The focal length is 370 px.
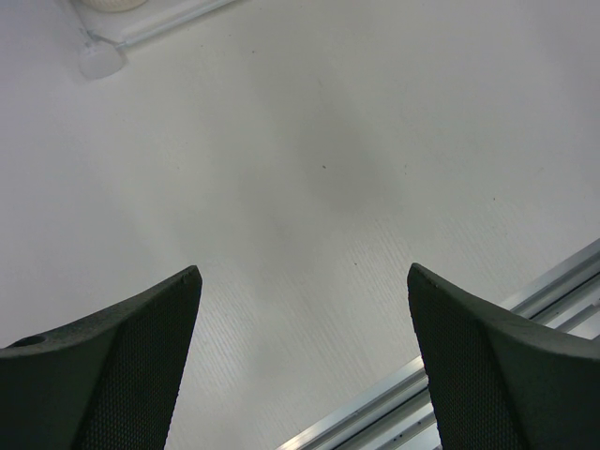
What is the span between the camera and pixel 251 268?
13.42 inches

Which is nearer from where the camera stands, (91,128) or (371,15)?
(91,128)

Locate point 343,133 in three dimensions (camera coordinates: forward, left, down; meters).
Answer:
(0.364, -0.038, -0.093)

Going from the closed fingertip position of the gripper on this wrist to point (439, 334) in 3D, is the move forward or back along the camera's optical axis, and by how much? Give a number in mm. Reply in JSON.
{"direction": "back", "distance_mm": 38}

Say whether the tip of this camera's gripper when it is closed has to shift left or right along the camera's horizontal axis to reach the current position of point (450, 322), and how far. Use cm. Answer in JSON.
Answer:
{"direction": "right", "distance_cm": 4.3}

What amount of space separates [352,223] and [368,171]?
0.180 feet

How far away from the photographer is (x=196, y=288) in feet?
0.474

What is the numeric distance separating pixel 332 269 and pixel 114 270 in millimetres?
198

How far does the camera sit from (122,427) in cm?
8.7

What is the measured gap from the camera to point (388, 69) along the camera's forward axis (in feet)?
1.236

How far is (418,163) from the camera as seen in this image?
368mm

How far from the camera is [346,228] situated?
0.354 m

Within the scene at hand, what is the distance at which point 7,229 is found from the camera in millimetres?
327

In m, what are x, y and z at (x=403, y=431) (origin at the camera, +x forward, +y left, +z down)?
(0.335, -0.090, 0.188)

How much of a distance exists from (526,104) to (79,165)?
45.3 cm

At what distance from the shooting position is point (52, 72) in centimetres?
34.6

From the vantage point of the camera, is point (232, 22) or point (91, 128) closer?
point (91, 128)

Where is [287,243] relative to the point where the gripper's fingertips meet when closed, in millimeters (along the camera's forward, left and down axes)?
(197, 15, -3)

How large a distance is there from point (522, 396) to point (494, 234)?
0.333 m

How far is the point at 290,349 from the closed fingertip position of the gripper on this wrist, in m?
0.209

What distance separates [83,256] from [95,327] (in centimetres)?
28.7

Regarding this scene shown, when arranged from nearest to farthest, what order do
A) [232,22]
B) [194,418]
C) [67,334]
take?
[67,334] < [194,418] < [232,22]

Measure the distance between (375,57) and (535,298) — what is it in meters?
0.292

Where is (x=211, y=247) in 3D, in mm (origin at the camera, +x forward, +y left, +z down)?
(340, 87, 19)

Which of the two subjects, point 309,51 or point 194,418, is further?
point 309,51

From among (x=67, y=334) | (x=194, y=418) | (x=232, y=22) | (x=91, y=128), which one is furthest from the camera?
(x=232, y=22)

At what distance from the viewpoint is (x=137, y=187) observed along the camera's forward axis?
13.41 inches
